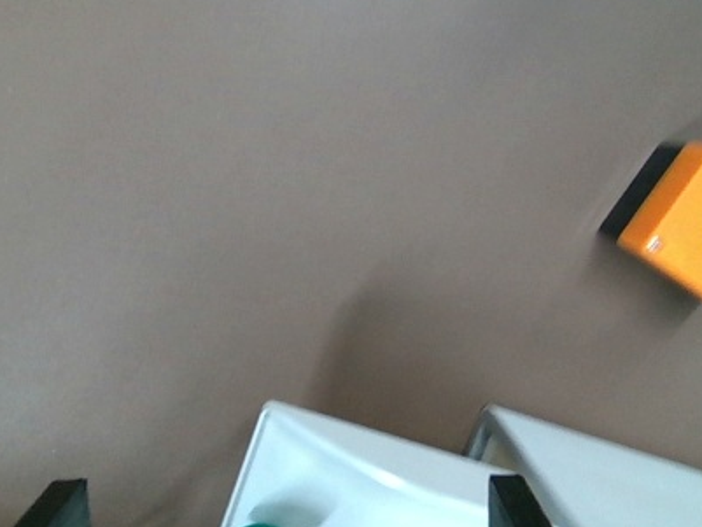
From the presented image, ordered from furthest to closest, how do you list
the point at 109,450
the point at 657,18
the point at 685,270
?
the point at 109,450
the point at 657,18
the point at 685,270

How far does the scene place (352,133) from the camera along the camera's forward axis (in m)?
0.426

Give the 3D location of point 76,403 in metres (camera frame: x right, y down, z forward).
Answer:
(-0.186, 0.095, 0.455)

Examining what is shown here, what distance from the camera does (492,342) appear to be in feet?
1.510

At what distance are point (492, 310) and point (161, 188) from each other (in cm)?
23.1

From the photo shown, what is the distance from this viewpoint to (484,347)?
1.511 ft

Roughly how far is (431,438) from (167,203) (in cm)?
23.9

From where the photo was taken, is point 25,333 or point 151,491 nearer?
point 25,333

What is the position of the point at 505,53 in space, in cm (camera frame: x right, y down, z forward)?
(9.6, -13.1, 41.9)

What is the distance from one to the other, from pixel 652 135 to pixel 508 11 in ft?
0.402

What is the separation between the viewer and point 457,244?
1.458 ft

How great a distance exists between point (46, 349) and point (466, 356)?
11.05 inches

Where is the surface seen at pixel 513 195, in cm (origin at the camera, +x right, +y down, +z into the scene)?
(10.5, -4.4, 43.9)

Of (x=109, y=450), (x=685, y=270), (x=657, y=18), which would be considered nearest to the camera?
(x=685, y=270)

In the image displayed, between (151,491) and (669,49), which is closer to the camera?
(669,49)

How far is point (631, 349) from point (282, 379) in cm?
23.7

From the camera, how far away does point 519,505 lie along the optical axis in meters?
0.135

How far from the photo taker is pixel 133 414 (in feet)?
1.505

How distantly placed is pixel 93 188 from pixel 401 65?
20.9cm

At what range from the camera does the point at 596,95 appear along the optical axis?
0.428 meters

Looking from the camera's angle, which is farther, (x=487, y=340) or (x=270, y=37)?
(x=487, y=340)

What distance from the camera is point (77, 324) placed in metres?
0.444

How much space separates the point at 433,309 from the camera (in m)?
0.453
